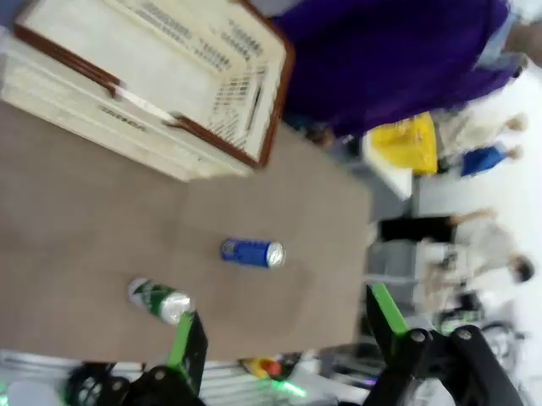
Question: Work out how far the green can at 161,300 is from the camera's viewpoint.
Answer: I'd estimate 39.6cm.

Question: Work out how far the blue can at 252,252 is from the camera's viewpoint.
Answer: I'd estimate 54.4cm.

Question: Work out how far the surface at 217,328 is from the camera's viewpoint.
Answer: I'd estimate 63.7cm.

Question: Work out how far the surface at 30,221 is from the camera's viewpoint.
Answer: I'd estimate 35.3cm.

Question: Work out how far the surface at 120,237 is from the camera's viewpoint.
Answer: I'd estimate 47.3cm.

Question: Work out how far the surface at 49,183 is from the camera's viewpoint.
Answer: I'd estimate 37.7cm.

